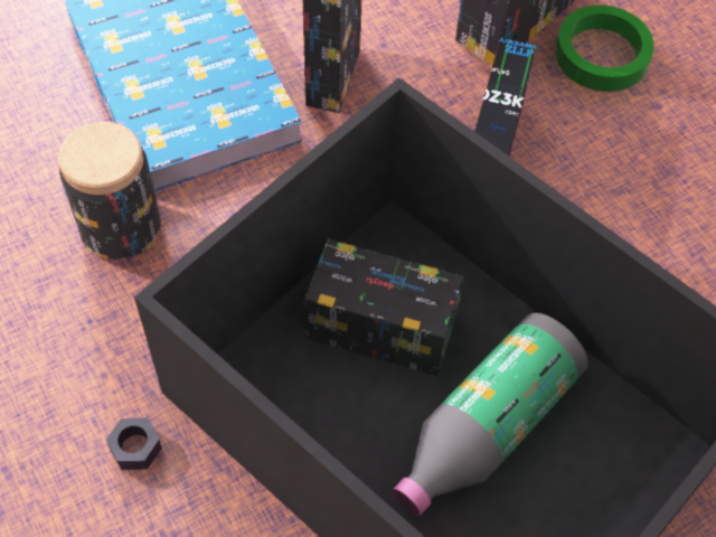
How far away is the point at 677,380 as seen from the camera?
969 mm

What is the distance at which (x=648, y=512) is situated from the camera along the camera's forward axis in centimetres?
96.6

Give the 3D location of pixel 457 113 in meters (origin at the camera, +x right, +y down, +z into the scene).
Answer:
(0.102, -0.160, 1.188)

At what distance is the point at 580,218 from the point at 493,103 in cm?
20.3

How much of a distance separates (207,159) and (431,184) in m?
0.228

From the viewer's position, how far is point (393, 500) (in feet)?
3.175

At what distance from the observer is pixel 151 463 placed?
0.984 metres

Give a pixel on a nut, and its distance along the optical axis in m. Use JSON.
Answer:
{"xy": [129, 431], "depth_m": 0.987}

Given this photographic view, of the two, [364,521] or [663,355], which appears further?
[663,355]

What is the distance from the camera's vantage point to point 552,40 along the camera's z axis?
1243mm

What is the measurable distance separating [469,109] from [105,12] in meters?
0.390

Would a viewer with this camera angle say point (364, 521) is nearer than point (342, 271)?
Yes

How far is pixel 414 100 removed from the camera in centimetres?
97.8

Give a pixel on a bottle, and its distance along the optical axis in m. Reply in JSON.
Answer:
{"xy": [492, 410], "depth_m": 0.937}

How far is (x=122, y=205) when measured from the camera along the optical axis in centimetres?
101.3

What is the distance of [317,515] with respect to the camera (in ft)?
2.988

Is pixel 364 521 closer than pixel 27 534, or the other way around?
pixel 364 521

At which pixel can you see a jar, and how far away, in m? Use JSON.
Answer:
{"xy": [110, 190], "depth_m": 0.994}

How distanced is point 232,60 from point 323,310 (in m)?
0.324

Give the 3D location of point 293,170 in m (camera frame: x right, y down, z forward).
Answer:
(-0.052, -0.079, 0.937)
